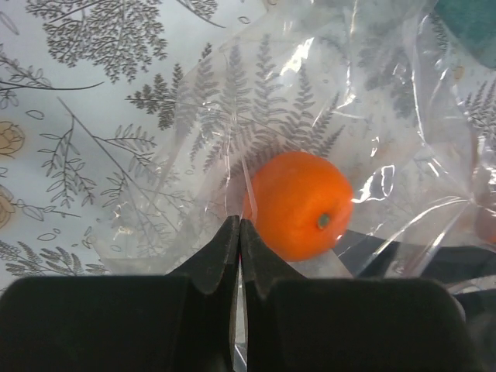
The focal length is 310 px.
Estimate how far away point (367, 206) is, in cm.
29.5
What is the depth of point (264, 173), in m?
0.194
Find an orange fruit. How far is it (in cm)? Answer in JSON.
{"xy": [302, 194], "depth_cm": 17.9}
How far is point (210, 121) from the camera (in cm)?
18.8
